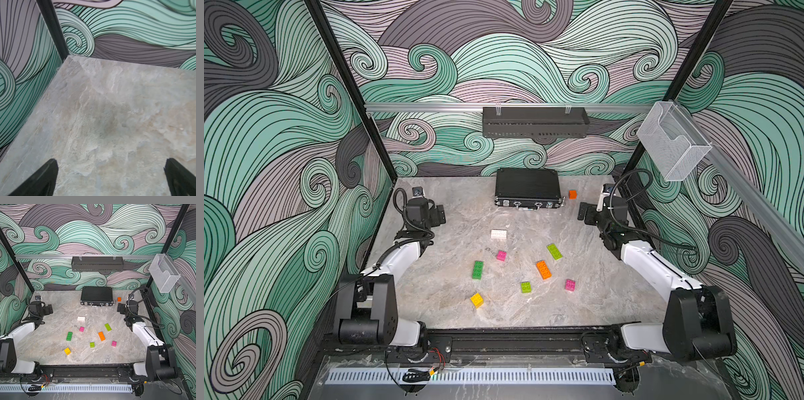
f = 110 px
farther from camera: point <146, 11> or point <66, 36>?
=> point <66, 36>
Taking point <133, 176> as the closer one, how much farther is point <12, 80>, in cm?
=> 8.9
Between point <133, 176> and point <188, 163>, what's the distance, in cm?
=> 12.1
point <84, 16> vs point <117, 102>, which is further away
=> point <84, 16>
